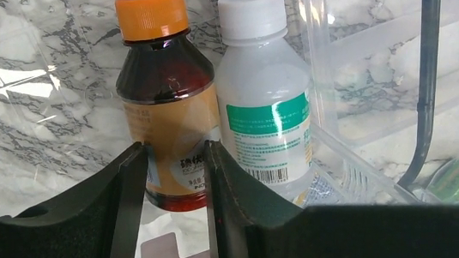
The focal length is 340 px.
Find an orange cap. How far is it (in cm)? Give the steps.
Pixel: (150, 14)
Edge pixels: (119, 21), (185, 7)
Span in the image = sqrt((185 - 119)^2 + (21 - 7)^2) = 67 px
Physical span: about 2.7 cm
Depth = focal length * physical span / span in the image = 340 * 2.7 / 67 = 13.7 cm
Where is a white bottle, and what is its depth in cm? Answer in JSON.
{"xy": [262, 78], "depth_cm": 15.0}
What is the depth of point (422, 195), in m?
0.25
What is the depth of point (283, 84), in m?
0.15
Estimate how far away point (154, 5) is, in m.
0.13
